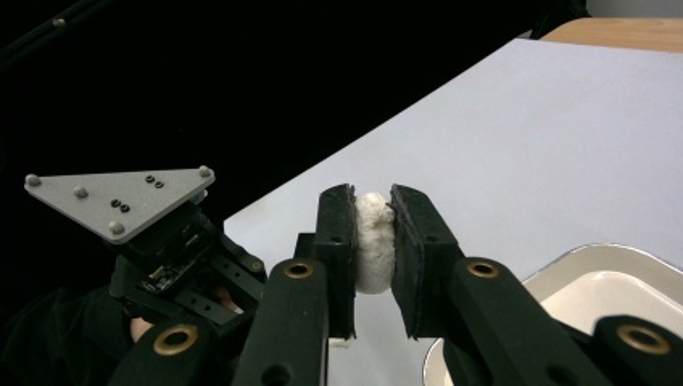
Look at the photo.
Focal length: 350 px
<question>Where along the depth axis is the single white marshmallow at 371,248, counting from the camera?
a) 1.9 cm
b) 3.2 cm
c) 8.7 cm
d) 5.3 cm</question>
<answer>c</answer>
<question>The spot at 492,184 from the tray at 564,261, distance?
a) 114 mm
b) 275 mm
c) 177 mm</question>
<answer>a</answer>
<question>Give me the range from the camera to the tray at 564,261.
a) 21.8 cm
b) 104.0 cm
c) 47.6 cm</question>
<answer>a</answer>
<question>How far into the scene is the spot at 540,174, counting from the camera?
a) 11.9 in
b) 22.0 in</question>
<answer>a</answer>
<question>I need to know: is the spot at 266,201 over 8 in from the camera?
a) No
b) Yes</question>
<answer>b</answer>
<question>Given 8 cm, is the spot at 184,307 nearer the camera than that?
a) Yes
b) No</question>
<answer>b</answer>
